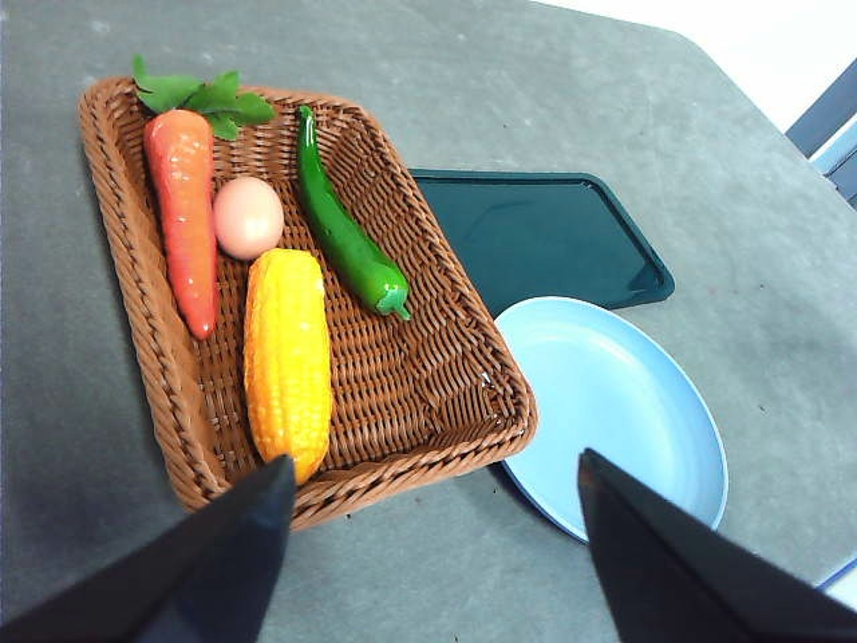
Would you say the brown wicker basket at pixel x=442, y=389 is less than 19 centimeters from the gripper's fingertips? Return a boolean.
False
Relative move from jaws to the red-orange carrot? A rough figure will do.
Left: 15 centimeters, up: 1 centimeter, forward: 24 centimeters.
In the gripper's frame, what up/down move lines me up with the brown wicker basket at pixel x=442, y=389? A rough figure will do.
It's 10 centimeters down.
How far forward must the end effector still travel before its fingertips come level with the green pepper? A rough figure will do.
About 29 centimeters.
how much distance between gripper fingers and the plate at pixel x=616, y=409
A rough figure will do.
About 37 centimeters.
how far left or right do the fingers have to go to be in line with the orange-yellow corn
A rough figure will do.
Left: 8 centimeters.
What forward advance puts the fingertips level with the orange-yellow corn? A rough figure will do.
About 18 centimeters.
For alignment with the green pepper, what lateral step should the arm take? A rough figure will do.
Left: 6 centimeters.
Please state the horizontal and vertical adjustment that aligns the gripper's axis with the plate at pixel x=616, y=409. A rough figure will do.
The gripper should go 13 centimeters right and 15 centimeters down.
